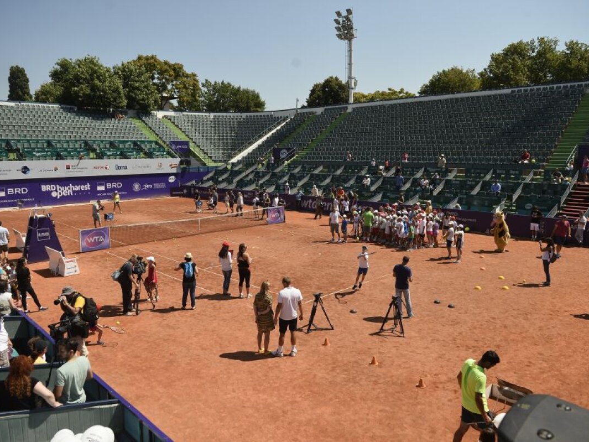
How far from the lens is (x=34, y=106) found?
48.4 meters

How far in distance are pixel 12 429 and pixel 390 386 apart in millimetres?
6965

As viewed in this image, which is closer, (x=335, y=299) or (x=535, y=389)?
(x=535, y=389)

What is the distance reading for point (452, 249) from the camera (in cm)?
2325

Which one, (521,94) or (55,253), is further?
(521,94)

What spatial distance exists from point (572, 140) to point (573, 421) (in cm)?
3776

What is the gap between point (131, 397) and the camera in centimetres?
926

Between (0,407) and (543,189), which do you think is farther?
(543,189)

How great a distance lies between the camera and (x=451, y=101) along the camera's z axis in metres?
46.9

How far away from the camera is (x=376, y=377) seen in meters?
10.1

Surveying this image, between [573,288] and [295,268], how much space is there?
34.3ft

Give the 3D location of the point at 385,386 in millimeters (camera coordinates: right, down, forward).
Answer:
(1936, 3540, 9761)

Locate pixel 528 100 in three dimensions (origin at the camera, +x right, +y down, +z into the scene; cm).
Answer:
(2081, -1066, 4088)

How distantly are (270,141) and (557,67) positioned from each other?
46.2 meters

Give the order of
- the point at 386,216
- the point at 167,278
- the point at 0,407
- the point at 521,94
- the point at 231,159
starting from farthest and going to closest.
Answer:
the point at 231,159, the point at 521,94, the point at 386,216, the point at 167,278, the point at 0,407

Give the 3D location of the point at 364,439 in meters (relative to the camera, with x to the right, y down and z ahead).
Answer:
(1.21, 3.80, 7.93)

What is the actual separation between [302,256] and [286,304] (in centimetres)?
1111

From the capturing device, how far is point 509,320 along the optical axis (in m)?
13.5

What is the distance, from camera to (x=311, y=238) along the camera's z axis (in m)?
26.3

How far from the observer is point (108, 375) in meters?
10.1

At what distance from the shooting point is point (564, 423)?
9.98 ft

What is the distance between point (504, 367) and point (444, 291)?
6.05 m

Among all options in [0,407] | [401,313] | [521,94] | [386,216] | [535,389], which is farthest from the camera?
[521,94]
